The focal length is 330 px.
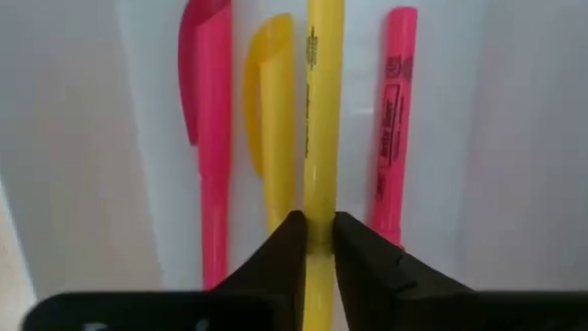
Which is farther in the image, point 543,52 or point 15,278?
point 15,278

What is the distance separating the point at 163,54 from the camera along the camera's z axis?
0.363 ft

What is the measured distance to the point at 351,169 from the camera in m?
0.120

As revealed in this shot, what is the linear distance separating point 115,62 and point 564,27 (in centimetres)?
14.9

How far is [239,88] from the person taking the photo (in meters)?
0.109

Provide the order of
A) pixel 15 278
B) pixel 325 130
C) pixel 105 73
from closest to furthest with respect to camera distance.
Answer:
pixel 325 130
pixel 105 73
pixel 15 278

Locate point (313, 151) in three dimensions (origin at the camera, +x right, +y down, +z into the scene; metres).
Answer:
(0.005, -0.004, 0.091)

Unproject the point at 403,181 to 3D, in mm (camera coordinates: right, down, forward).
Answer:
(39, 6, 117)

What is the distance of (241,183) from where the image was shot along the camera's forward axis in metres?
0.119

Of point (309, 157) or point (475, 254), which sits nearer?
point (309, 157)

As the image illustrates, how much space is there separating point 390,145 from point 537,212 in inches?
2.56

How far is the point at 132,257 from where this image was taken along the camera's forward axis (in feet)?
0.420

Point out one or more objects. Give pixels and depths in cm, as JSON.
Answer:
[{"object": "yellow marker", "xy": [322, 139], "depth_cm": 9.0}, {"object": "pink marker", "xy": [393, 129], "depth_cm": 11.1}]

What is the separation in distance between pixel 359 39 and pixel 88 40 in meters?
0.089

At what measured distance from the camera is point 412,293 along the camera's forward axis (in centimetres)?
5.7

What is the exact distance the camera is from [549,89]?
111 mm

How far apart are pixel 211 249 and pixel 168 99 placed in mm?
56

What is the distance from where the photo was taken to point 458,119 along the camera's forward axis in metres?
0.115
